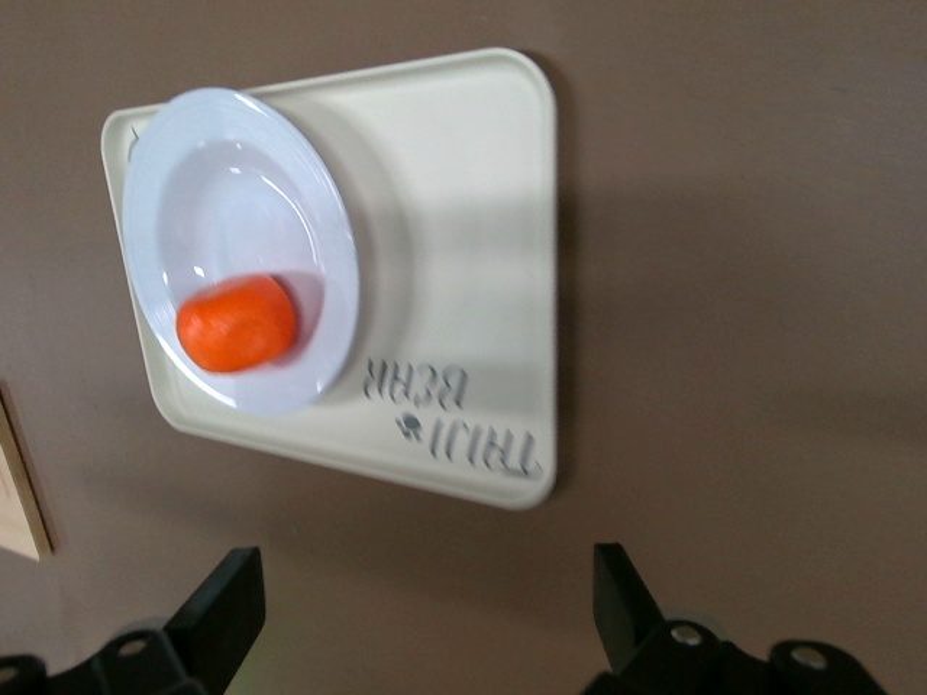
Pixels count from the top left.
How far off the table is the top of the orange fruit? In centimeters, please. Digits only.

8.1

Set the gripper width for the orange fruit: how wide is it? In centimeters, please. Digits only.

7.4

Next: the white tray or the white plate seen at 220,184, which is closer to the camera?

white tray

